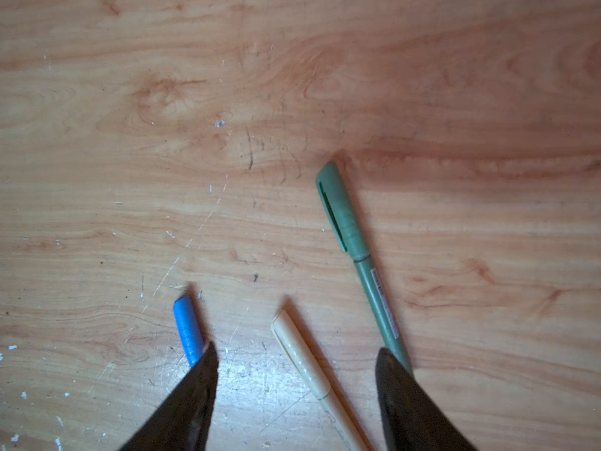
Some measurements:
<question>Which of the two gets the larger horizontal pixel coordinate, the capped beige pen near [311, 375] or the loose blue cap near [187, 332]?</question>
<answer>the capped beige pen</answer>
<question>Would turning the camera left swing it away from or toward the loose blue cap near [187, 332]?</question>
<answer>toward</answer>
